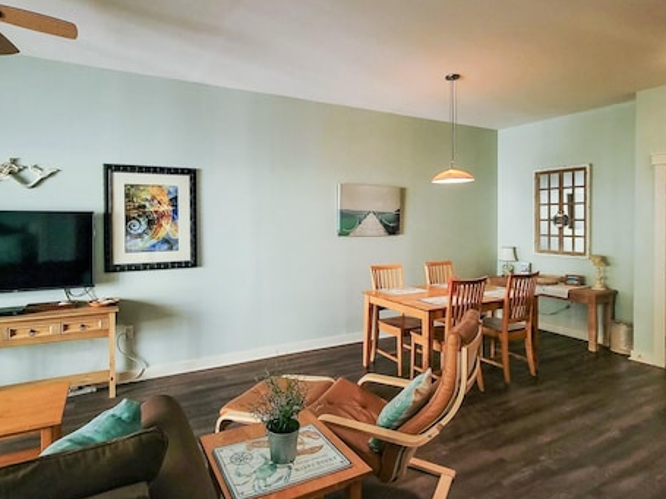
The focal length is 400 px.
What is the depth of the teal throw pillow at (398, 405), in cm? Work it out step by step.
Edge pixels: (434, 375), (368, 444)
True size ≈ 41.2 cm
Size in the image = √((434 - 368)² + (444 - 375)²) = 95 px
Distance from the camera = focal length × true size / size in the image = 400 × 41.2 / 95 = 173.5 cm
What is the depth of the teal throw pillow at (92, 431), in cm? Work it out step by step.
Edge pixels: (45, 456), (136, 400)
True size ≈ 34.9 cm
Size in the image = √((136 - 45)² + (456 - 400)²) = 107 px
Distance from the camera = focal length × true size / size in the image = 400 × 34.9 / 107 = 130.5 cm
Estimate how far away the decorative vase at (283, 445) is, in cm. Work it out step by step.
Edge pixels: (283, 433), (283, 464)
True size ≈ 10.9 cm
Size in the image = 464 - 433 = 31 px
Distance from the camera = focal length × true size / size in the image = 400 × 10.9 / 31 = 140.6 cm
